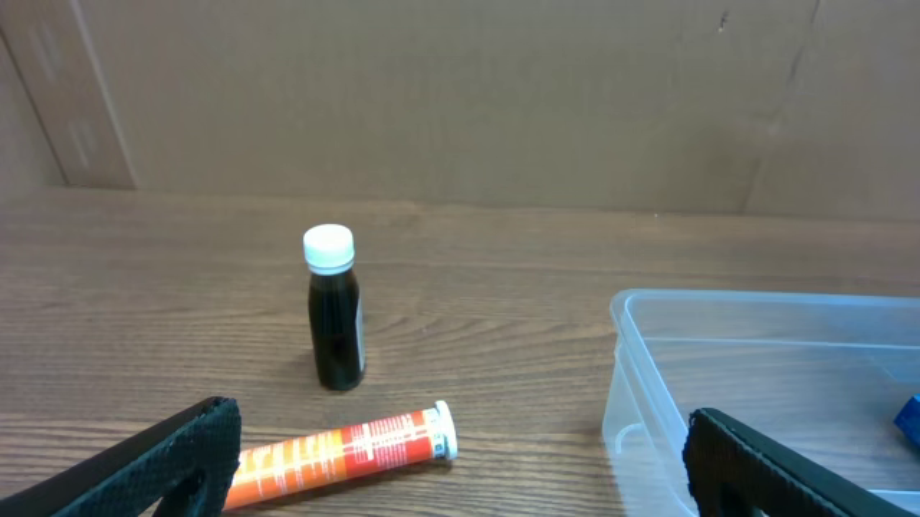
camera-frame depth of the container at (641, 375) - 0.211 m.
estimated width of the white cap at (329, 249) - 0.029 m.
